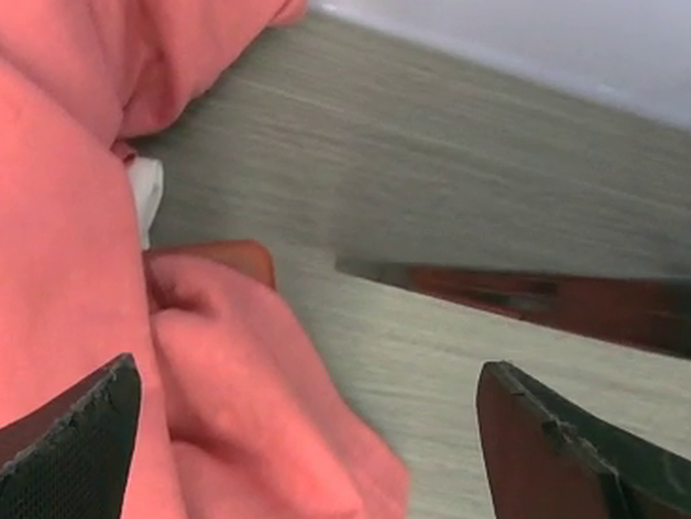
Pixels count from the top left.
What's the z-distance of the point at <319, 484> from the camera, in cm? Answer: 25 centimetres
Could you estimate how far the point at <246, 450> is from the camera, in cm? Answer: 25 centimetres
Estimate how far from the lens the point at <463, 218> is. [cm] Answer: 34 centimetres
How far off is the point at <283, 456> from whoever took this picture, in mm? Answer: 244 millimetres
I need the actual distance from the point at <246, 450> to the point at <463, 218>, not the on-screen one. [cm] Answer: 15 centimetres
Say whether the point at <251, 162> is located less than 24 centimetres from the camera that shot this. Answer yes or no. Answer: no
